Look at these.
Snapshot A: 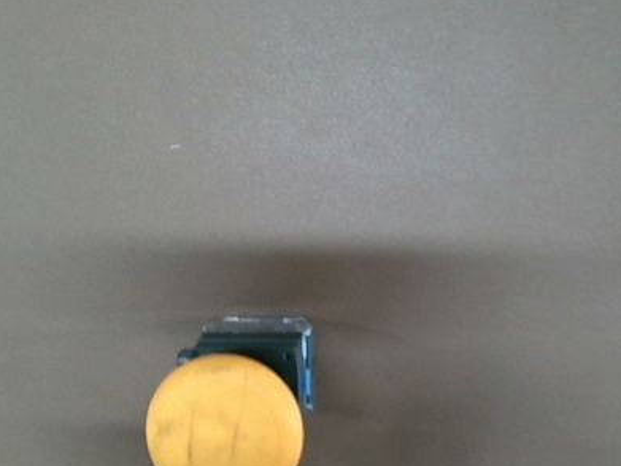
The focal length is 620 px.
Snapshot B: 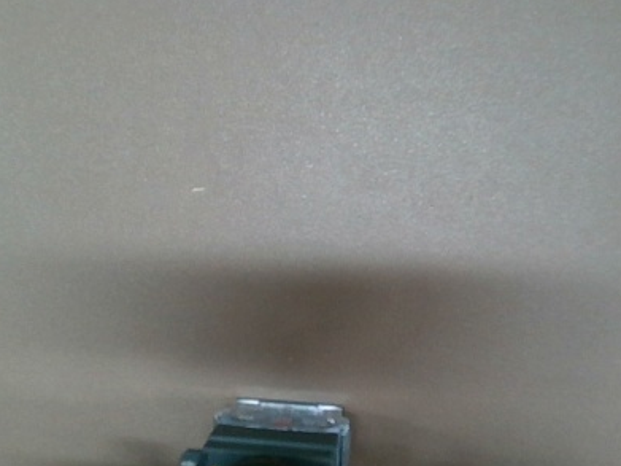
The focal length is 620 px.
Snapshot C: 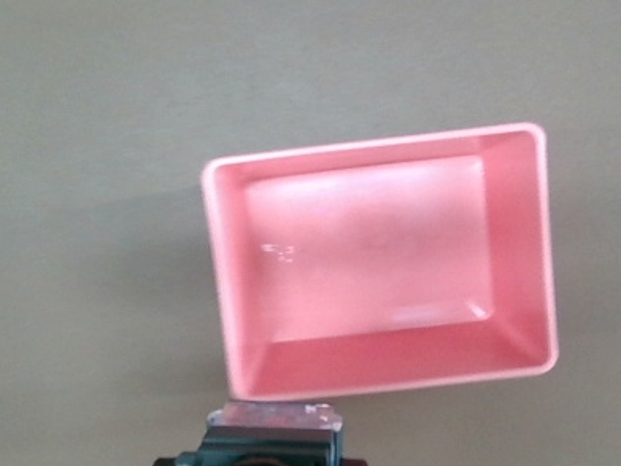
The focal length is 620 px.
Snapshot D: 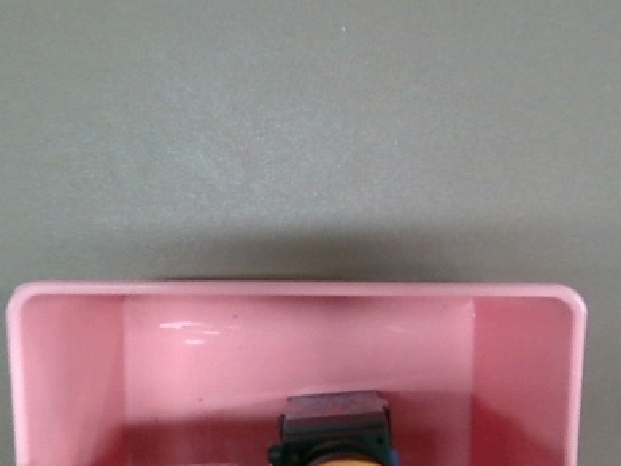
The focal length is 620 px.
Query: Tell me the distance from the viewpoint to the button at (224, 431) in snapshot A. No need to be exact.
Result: 144 millimeters, roughly.
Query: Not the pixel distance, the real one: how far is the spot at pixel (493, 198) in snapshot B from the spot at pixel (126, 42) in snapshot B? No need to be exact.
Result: About 116 millimeters, straight-line.
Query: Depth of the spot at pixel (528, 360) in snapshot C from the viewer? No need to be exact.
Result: 284 millimeters, roughly.
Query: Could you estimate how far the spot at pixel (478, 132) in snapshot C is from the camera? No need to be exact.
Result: About 268 millimeters.
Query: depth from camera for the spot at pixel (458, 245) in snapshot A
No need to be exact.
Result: Somewhere near 217 millimeters.
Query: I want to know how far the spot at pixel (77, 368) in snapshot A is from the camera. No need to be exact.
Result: It's 227 millimeters away.
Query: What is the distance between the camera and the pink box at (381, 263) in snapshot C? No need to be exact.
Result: Roughly 338 millimeters from the viewpoint.
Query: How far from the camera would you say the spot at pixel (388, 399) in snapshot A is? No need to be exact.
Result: The camera is 221 millimeters from the spot at pixel (388, 399) in snapshot A.
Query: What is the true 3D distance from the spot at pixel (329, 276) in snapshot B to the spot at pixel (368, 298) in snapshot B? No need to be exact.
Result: Around 13 millimeters.
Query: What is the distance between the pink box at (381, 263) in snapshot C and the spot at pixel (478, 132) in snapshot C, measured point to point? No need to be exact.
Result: ~98 millimeters
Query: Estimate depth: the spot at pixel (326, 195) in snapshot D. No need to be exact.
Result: 224 millimeters from the camera.
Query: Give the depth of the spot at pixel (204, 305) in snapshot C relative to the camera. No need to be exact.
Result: 343 millimeters or so.
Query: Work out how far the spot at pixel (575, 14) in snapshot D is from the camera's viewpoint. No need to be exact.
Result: Around 224 millimeters.
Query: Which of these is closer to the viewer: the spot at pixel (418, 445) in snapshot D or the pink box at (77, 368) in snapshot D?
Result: The nearer one is the pink box at (77, 368) in snapshot D.
